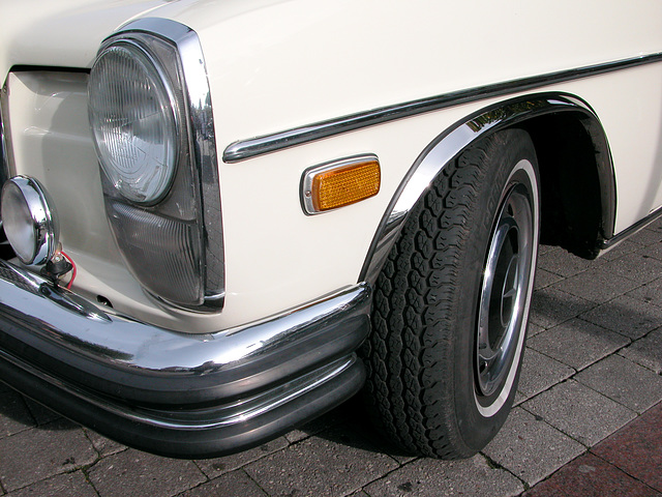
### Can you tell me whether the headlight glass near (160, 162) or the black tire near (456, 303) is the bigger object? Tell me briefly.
Larger one: the black tire.

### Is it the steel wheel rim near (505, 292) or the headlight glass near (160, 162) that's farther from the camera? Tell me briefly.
The steel wheel rim is more distant.

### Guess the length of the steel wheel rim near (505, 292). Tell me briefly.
I'd put the steel wheel rim near (505, 292) at 0.4m.

